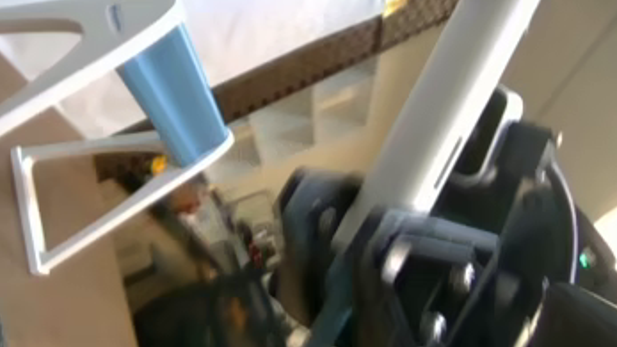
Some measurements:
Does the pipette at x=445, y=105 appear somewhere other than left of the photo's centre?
Yes
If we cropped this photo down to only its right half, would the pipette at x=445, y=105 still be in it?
Yes
